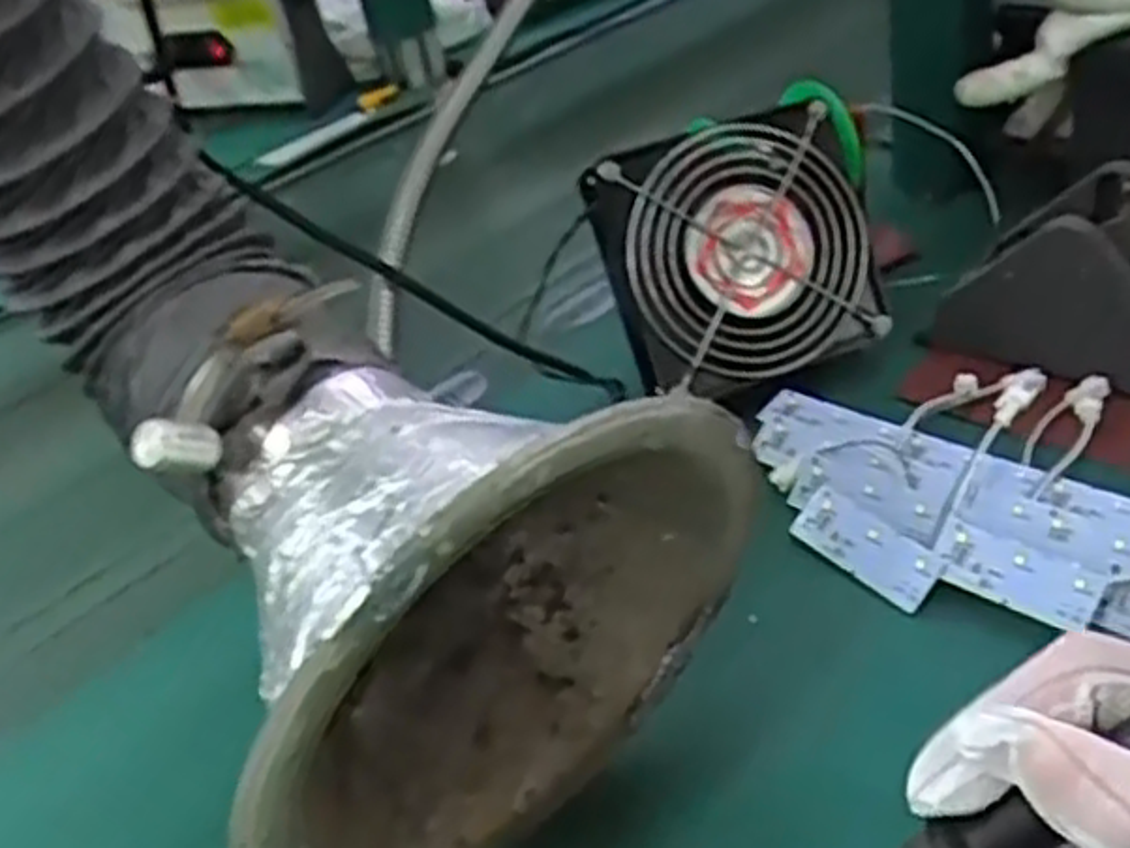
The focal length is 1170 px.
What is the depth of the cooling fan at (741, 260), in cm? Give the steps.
Opposite edges: (612, 294), (865, 209)
Physical size: about 12.9 cm
Size in the image = sqrt((865 - 612)^2 + (294 - 209)^2) = 267 px
Distance = focal length * physical size / size in the image = 1170 * 12.9 / 267 = 56.5 cm
